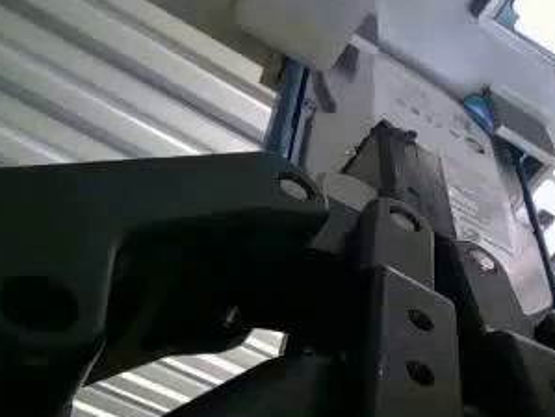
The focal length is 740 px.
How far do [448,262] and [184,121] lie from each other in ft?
0.817

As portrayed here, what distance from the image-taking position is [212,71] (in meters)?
0.342

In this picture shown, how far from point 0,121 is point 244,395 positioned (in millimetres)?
318

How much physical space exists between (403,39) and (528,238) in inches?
4.43

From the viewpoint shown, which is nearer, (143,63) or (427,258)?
(427,258)

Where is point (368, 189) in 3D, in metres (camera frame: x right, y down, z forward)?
(0.018, -0.004, 0.142)

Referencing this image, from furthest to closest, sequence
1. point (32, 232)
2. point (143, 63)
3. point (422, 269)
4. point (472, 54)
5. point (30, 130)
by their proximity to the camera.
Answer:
point (30, 130) > point (143, 63) > point (472, 54) > point (422, 269) > point (32, 232)

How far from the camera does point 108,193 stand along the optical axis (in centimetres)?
9.4

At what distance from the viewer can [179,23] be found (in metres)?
0.331

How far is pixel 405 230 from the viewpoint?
0.119 m

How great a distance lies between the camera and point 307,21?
179 millimetres

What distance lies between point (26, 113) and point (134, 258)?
0.961ft

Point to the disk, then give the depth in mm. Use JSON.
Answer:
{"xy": [481, 197], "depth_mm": 255}

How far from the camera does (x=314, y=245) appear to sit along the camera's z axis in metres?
0.113

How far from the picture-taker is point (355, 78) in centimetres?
26.3

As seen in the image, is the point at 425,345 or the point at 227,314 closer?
the point at 425,345

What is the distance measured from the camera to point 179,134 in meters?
0.361

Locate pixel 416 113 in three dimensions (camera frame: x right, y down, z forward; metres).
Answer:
(0.054, -0.037, 0.280)
